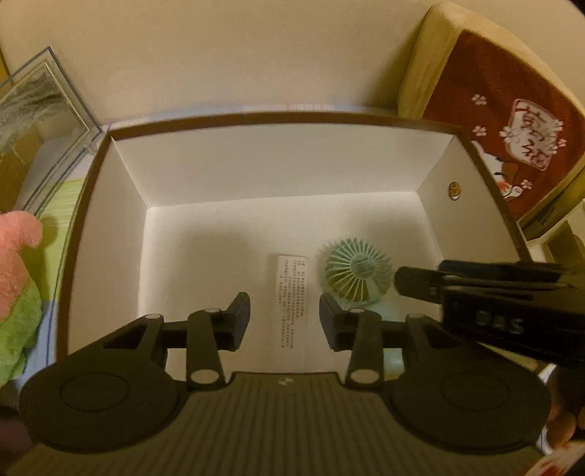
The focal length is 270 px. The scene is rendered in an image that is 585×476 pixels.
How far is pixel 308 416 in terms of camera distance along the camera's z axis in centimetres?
4.8

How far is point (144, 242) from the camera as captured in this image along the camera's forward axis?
0.856 ft

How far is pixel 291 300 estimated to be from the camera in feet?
0.687

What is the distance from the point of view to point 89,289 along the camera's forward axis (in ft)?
0.485

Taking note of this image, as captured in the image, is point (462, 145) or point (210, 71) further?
point (210, 71)

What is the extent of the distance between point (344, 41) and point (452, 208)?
0.882 ft

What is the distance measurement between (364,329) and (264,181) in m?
0.211

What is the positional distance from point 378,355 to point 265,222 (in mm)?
226

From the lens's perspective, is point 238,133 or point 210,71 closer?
point 238,133

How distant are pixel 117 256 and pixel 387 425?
8.95 inches

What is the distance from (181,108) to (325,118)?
26.6cm

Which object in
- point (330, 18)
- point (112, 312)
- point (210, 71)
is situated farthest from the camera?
point (210, 71)

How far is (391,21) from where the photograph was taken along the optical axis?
0.923 ft

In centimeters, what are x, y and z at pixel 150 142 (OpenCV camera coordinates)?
(-11.4, -7.6, 20.2)

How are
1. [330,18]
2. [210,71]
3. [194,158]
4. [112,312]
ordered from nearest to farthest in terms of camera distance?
1. [112,312]
2. [194,158]
3. [330,18]
4. [210,71]

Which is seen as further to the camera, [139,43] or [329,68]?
[329,68]

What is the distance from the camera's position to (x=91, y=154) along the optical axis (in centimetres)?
31.7

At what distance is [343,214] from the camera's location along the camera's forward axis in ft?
0.980

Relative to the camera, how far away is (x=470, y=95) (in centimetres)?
20.5

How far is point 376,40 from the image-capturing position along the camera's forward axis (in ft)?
1.020

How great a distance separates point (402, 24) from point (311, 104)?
20.0 cm

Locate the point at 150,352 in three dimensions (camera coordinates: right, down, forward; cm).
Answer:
(-4.0, 3.5, 6.8)

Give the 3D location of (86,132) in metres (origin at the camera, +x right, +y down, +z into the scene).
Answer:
(-0.292, -0.147, 0.302)
